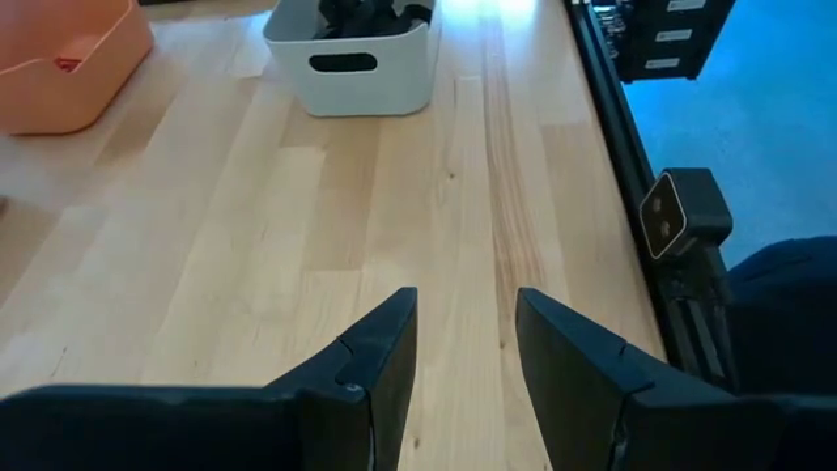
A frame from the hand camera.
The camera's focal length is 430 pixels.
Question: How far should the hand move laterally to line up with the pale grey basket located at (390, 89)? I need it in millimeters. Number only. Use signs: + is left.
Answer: +38

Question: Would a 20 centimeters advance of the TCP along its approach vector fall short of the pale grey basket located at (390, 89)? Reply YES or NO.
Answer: YES

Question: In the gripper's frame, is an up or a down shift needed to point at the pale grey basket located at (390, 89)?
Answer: up

